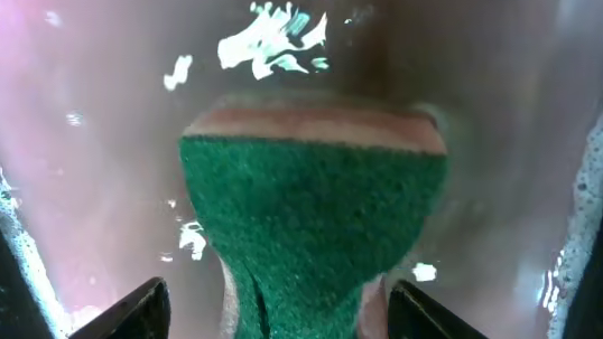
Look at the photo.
Tell me how far into the scene the spot at pixel 534,299 sits, measured from the camera. (Unit: cm)
10.8
Tell me how far into the scene the spot at pixel 552,301 sits, measured from the camera. (Unit: cm)
10.7
Tell me how far into the scene the spot at pixel 77,237 sits, measured from the camera. (Unit: cm)
11.4
